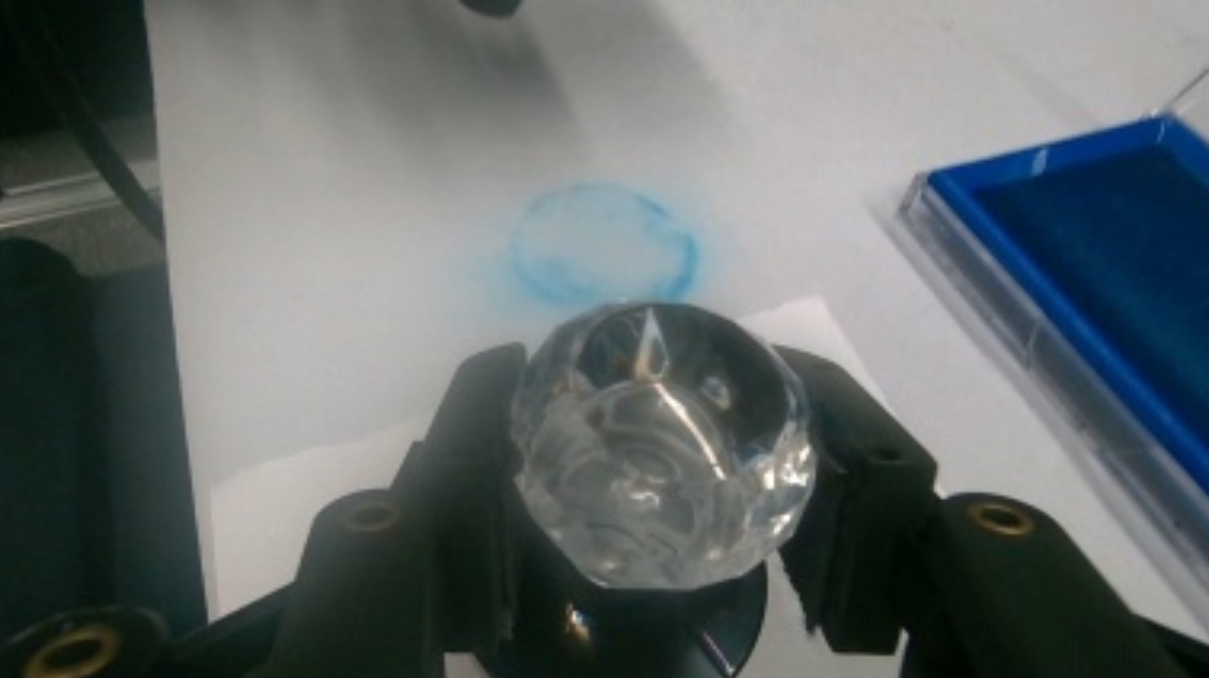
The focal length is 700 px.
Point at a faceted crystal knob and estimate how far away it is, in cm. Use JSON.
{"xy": [660, 407], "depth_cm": 8.6}
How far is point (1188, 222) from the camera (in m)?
0.18
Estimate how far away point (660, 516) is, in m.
0.08
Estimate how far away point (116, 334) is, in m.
0.20
